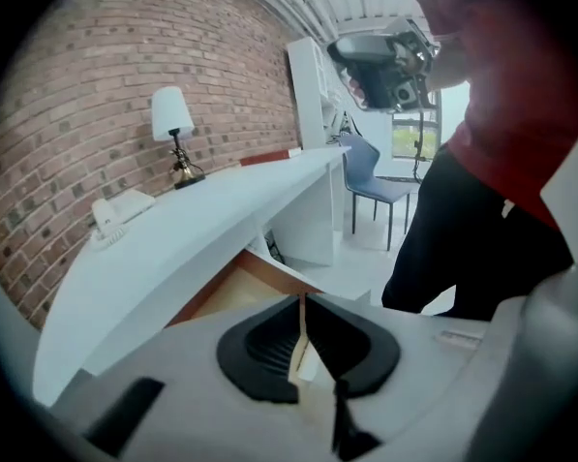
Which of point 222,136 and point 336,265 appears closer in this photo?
point 222,136

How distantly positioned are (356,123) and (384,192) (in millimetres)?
2561

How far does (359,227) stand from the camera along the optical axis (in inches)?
56.28

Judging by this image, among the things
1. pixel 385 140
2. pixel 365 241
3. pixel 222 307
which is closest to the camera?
pixel 222 307

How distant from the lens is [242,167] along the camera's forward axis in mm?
614

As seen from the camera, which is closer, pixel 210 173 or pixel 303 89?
pixel 210 173

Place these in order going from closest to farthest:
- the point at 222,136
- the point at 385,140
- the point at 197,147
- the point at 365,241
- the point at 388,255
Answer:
the point at 197,147
the point at 222,136
the point at 388,255
the point at 365,241
the point at 385,140

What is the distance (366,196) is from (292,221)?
0.58 metres

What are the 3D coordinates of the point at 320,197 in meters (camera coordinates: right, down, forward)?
(0.190, -0.202, 0.840)

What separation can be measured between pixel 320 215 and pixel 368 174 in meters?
0.73

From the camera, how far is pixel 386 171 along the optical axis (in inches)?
104.43

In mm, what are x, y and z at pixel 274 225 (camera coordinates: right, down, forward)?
(-111, -44, 1103)

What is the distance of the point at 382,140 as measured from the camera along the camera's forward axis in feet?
7.80

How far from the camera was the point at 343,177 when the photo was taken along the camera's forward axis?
47.09 inches

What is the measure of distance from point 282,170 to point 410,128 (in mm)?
3628

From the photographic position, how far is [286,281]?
30.2 cm

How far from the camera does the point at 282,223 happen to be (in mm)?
1062

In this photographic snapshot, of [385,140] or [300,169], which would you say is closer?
[300,169]

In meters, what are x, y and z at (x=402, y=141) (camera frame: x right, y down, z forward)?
(2.376, -1.872, 2.264)

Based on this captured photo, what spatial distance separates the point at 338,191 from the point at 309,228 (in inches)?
21.33

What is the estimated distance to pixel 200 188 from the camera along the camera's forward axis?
0.38m

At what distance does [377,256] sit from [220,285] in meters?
1.16

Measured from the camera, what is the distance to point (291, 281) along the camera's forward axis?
29.5 cm
